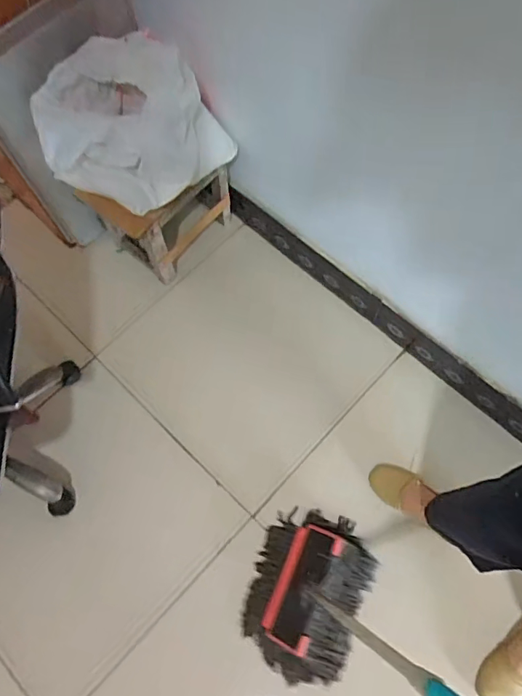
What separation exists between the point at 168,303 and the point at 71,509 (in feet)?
2.115

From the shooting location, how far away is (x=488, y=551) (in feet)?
2.685

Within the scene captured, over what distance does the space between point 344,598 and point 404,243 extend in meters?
0.822

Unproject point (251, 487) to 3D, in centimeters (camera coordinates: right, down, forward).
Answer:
(-2.4, 36.5, 129.2)

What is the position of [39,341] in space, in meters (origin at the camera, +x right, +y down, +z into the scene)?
(-0.637, -0.018, 1.416)

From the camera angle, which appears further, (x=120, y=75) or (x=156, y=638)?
(x=156, y=638)

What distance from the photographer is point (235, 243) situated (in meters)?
1.567

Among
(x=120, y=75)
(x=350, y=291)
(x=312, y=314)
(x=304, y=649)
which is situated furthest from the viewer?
(x=312, y=314)

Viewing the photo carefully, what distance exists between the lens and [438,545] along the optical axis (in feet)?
4.120

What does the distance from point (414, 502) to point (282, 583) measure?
0.379 m

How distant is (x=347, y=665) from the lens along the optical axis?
3.663ft

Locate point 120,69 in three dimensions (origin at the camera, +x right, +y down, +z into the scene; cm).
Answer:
(-28.2, -55.8, 98.6)

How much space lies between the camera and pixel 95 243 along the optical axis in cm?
152.3

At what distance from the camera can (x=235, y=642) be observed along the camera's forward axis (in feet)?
3.726

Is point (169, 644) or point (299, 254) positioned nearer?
point (169, 644)

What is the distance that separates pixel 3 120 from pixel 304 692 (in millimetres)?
1423

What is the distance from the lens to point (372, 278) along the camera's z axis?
1282 mm

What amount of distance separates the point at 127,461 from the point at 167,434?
12.6 cm

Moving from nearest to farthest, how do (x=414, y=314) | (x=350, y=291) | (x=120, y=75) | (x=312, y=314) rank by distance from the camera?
(x=120, y=75), (x=414, y=314), (x=350, y=291), (x=312, y=314)

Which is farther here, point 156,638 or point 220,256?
point 220,256

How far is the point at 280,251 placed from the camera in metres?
1.561

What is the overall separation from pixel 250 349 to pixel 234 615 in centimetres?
72.1

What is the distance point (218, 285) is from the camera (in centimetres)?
155.2
